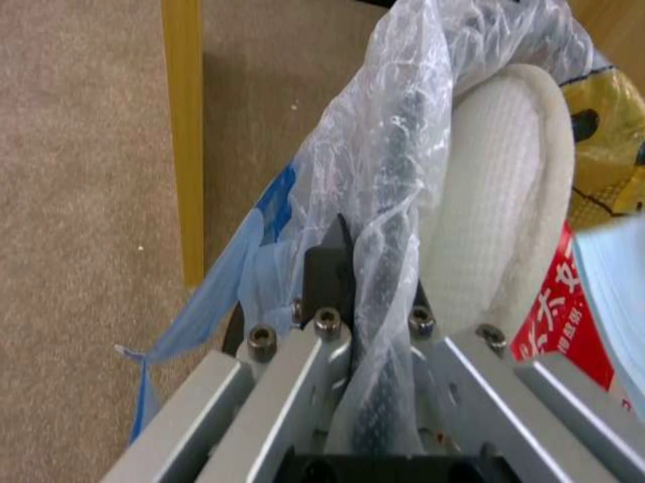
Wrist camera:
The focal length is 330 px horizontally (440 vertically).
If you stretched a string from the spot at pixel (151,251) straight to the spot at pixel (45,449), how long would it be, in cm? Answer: 20.8 centimetres
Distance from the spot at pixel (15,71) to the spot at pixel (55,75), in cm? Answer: 5.8 centimetres
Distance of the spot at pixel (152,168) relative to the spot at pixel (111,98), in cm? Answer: 14.4 centimetres
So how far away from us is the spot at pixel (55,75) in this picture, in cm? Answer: 56.7 centimetres
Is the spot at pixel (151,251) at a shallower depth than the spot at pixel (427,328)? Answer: no
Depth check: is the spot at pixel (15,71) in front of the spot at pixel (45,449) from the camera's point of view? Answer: no
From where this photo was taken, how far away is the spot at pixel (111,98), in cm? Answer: 57.8 centimetres
